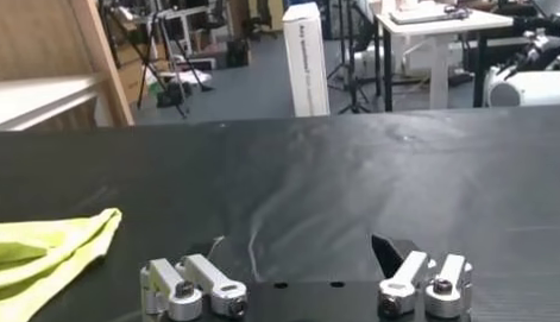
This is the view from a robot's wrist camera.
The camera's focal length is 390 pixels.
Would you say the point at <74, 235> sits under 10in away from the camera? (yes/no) no
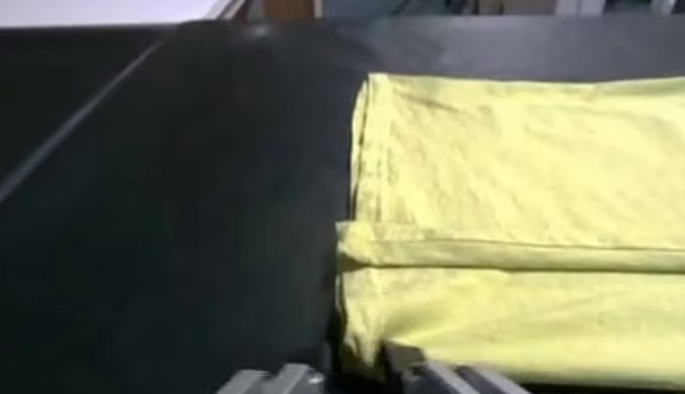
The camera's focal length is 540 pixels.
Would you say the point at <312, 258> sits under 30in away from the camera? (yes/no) yes
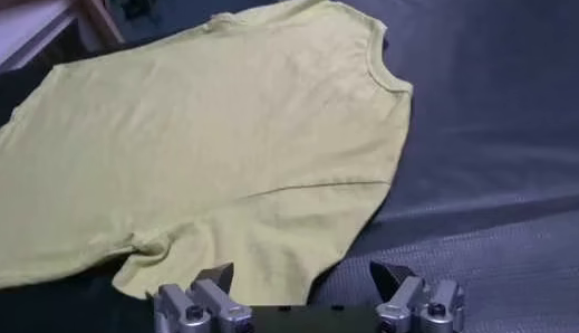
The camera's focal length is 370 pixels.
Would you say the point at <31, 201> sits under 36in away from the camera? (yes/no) yes
